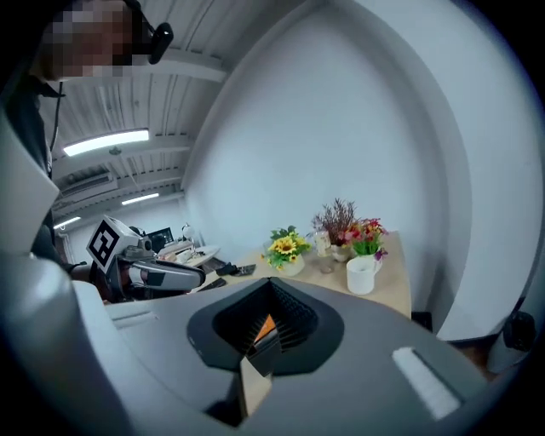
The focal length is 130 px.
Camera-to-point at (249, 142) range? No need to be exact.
1.2 m

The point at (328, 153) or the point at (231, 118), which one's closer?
The point at (328, 153)

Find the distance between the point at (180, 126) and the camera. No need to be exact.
1.9 m

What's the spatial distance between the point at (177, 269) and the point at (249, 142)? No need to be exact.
1.4 m

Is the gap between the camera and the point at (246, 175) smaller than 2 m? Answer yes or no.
Yes

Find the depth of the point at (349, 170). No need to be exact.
0.7 m

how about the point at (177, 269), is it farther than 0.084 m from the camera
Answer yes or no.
Yes

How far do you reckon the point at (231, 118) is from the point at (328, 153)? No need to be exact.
1.3 m

